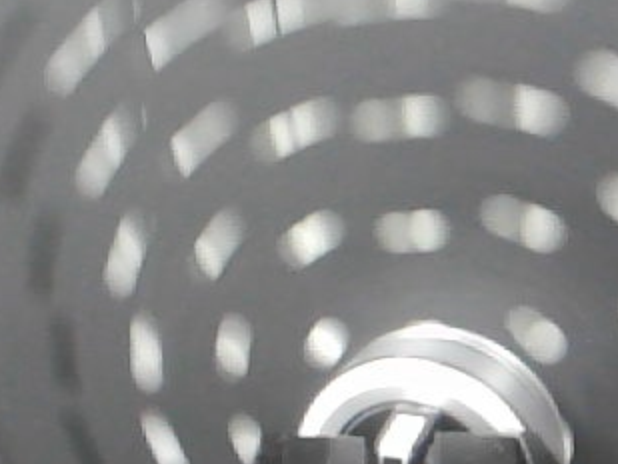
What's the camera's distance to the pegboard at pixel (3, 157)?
The camera is separated from the pegboard at pixel (3, 157) by 14.9 cm.

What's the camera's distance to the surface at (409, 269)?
The camera is separated from the surface at (409, 269) by 13.8 cm.

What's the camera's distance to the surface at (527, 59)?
The camera is separated from the surface at (527, 59) by 12.0 cm.

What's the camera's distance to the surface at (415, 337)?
The camera is separated from the surface at (415, 337) by 13.6 cm.

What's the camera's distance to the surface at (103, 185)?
The camera is separated from the surface at (103, 185) by 14.5 cm.

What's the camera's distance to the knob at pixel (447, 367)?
The camera is separated from the knob at pixel (447, 367) by 12.7 cm.

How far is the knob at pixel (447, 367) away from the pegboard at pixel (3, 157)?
The distance separating the knob at pixel (447, 367) and the pegboard at pixel (3, 157) is roughly 7.1 cm.

